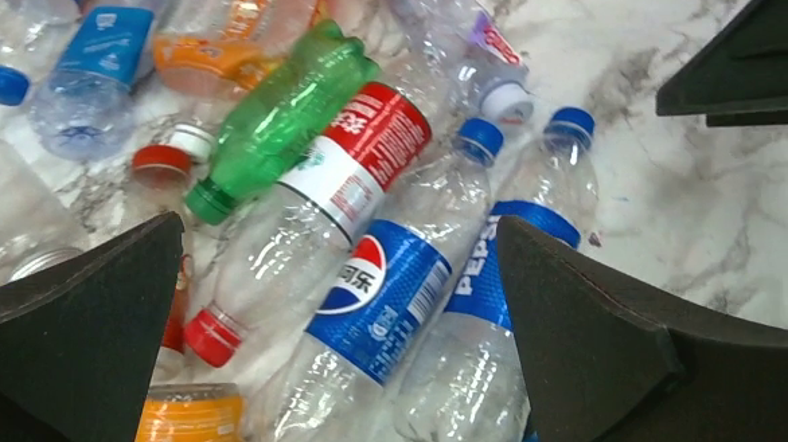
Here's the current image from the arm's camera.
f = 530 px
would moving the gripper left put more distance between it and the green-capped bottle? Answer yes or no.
No
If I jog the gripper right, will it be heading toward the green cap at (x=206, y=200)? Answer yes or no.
No
